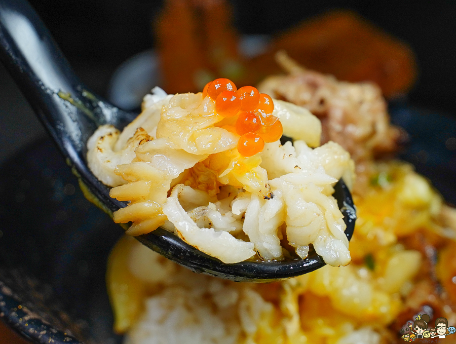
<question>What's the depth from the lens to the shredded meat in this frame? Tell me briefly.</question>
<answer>About 15.1 cm.</answer>
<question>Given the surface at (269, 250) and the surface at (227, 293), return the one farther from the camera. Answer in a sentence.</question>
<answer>The surface at (227, 293) is deeper.</answer>
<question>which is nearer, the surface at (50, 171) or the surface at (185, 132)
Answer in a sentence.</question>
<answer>The surface at (185, 132) is closer to the camera.</answer>
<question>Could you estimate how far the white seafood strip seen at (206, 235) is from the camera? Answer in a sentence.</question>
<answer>It's roughly 8.9 cm from the lens.</answer>
